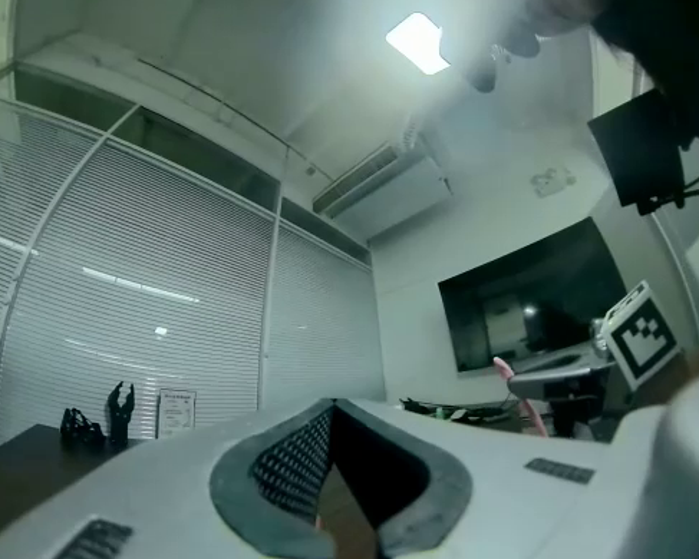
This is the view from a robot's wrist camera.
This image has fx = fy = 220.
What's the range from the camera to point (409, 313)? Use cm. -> 209.9cm
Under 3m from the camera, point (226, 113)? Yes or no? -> yes
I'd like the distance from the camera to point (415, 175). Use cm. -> 179.1cm
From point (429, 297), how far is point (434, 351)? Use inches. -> 20.3in
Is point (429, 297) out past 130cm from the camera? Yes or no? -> yes
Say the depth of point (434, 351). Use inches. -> 71.3in
